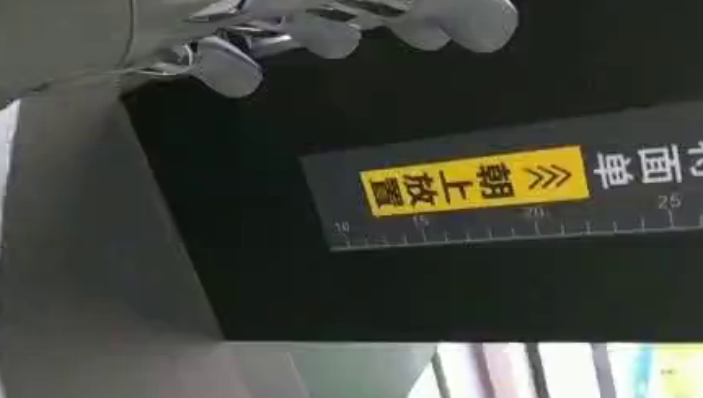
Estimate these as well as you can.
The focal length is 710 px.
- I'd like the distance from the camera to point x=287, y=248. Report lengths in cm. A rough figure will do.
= 32
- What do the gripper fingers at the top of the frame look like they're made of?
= They look like smooth grey plastic or metal with rounded tips.
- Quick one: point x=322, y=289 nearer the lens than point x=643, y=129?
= no
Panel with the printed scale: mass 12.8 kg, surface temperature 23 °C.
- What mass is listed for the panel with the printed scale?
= The listed mass is 12.8 kg.
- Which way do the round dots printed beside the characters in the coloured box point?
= They're chevrons, not dots, pointing left.
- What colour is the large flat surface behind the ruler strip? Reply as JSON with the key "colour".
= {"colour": "black"}
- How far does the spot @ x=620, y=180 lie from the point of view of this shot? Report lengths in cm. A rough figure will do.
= 24
